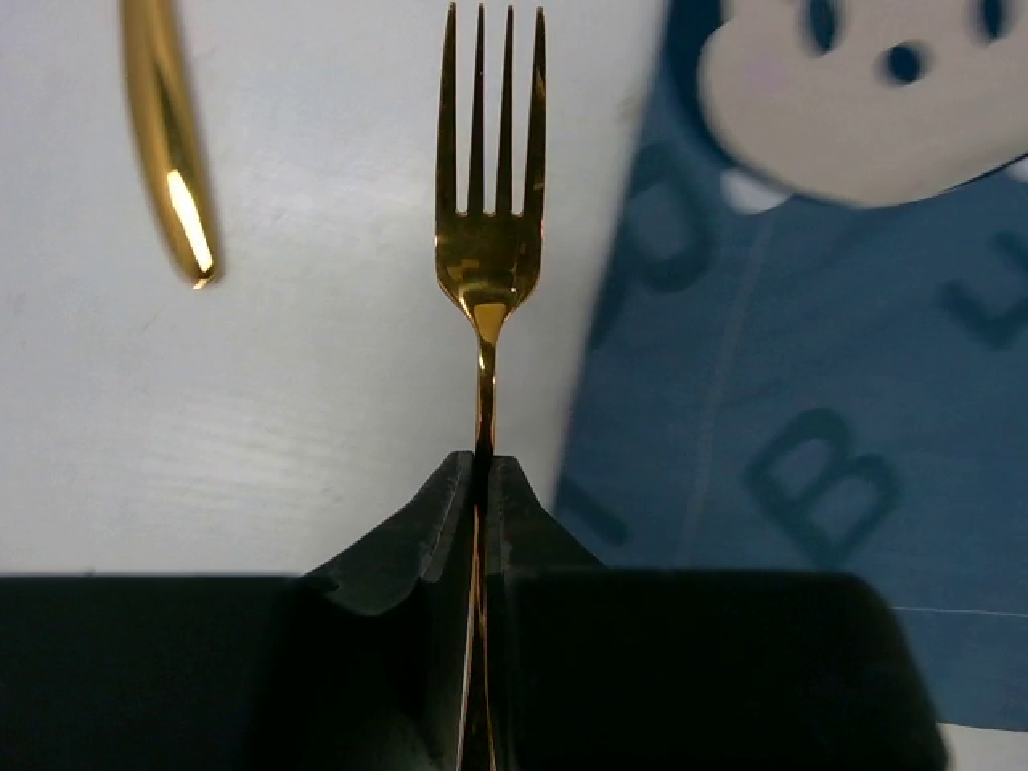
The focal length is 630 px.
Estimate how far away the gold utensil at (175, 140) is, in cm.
19.0
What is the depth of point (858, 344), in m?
0.230
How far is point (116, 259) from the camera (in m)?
0.202
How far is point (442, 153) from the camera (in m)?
0.138
